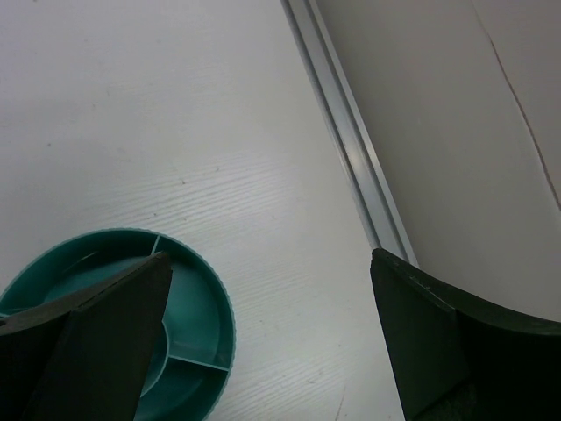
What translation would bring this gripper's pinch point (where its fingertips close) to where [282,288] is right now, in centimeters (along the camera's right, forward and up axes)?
(0.6, 20.3, -5.7)

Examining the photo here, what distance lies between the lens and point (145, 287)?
0.395 feet

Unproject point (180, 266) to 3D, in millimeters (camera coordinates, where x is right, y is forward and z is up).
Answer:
(-83, 282, -43)

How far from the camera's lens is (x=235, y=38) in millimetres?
398

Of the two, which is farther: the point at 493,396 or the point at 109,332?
the point at 109,332

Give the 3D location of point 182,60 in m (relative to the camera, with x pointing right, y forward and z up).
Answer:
(-0.108, 0.373, 0.165)

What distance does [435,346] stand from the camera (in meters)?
0.09

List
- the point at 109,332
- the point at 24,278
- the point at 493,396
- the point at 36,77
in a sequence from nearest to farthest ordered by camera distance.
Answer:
the point at 493,396, the point at 109,332, the point at 24,278, the point at 36,77

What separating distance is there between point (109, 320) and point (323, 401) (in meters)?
0.30

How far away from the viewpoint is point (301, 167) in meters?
0.39

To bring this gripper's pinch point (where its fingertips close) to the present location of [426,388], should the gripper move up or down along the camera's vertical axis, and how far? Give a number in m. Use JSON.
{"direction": "down", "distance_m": 0.028}

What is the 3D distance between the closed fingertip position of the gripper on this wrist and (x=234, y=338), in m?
0.12

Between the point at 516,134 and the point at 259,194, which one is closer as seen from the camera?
the point at 516,134

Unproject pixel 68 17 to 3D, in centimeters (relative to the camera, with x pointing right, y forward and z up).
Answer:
(-21.6, 34.7, 19.9)

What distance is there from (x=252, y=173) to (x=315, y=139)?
3.45 inches

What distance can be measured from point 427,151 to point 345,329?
0.22m

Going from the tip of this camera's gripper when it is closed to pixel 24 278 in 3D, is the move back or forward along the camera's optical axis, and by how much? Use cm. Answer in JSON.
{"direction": "forward", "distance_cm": 6.6}

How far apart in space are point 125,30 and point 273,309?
32.8 cm

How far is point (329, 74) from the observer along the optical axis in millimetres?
445

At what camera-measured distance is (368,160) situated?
43.6 centimetres

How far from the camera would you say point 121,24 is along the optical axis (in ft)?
1.19

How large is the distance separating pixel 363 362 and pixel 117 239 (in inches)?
10.58

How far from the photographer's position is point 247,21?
0.41m

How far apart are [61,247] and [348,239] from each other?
0.887 ft

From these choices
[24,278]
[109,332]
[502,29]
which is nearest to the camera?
[109,332]

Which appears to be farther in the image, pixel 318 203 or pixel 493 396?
pixel 318 203

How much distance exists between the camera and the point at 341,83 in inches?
17.64
